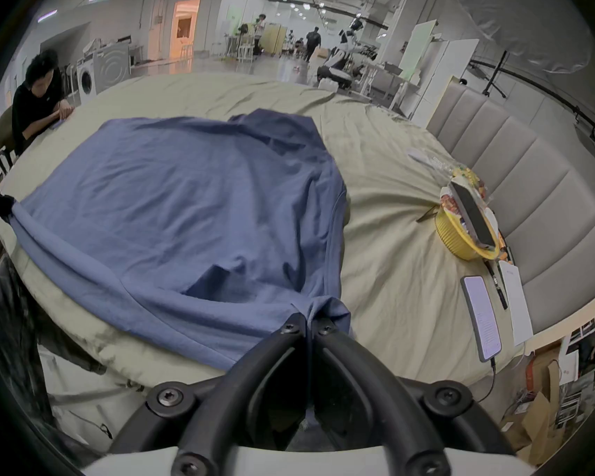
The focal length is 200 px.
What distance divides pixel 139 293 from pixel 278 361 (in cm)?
16.3

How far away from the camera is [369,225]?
0.30m

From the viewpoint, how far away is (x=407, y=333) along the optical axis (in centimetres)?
20.5

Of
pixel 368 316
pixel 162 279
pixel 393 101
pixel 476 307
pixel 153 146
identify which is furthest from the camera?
pixel 393 101

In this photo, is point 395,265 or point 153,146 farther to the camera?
point 153,146

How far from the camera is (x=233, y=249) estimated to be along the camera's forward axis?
0.22m

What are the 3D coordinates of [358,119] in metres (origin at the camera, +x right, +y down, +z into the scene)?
(0.210, -0.421, 0.598)

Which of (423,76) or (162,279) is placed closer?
(162,279)

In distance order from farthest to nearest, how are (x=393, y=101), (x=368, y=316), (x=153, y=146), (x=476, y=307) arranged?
(x=393, y=101) → (x=153, y=146) → (x=476, y=307) → (x=368, y=316)

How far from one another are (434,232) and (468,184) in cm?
22.5

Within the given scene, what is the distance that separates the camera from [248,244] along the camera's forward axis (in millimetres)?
219

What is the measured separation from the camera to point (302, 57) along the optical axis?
4.55 metres

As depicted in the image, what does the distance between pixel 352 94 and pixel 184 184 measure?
3.90 meters

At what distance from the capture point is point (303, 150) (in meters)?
0.36

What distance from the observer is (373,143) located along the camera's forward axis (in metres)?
0.49

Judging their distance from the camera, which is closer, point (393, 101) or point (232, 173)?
point (232, 173)

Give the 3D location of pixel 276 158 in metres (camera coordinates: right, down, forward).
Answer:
(-0.038, -0.142, 0.334)

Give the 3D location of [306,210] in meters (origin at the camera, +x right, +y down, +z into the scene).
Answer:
(0.013, -0.038, 0.275)

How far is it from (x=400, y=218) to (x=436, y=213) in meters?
0.13

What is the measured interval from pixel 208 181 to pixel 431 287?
0.38 metres

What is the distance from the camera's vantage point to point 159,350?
0.14 meters

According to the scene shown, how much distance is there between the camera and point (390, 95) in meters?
3.73

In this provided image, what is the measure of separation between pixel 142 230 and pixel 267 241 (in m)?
0.17
